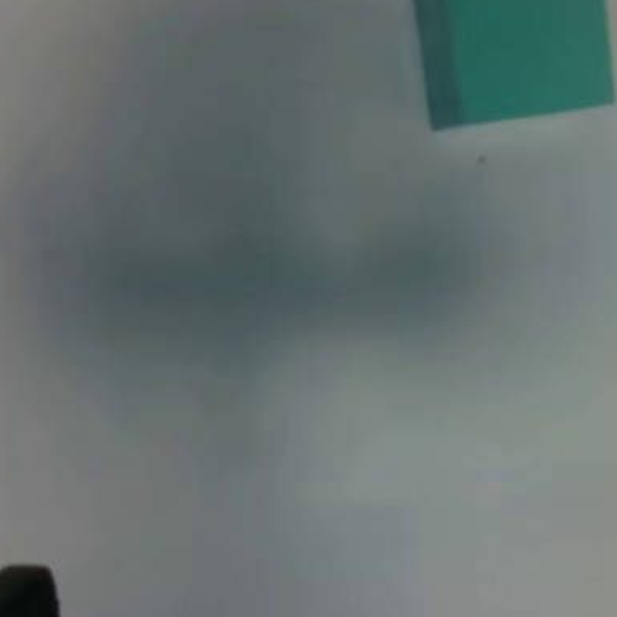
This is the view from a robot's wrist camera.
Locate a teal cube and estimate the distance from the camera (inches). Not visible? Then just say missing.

(513, 39), 10 inches

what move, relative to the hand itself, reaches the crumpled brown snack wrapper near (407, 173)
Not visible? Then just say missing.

missing

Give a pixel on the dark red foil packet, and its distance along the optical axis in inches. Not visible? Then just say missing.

missing

